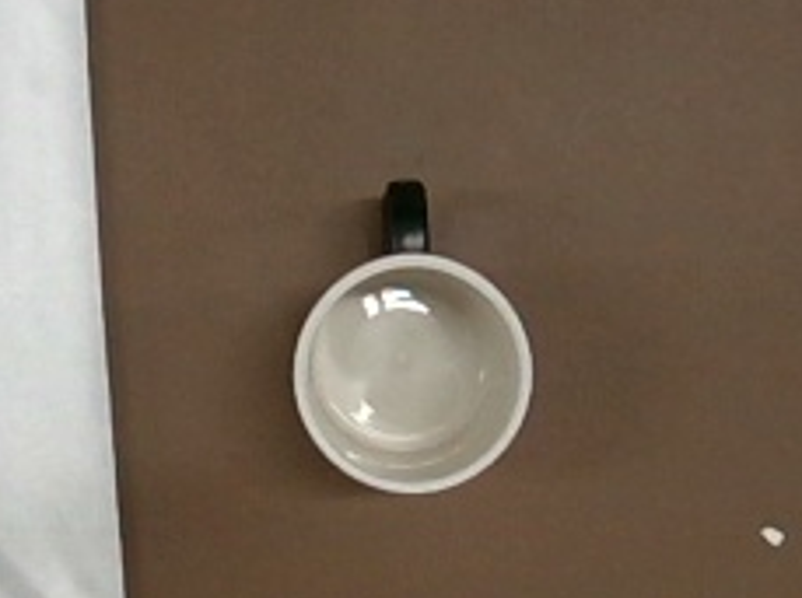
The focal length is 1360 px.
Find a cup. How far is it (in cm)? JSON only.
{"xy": [415, 368], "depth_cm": 61.4}
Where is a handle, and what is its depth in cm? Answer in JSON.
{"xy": [408, 201], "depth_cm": 58.1}
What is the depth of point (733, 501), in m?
0.622
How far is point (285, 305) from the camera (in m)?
0.618
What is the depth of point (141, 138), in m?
0.613
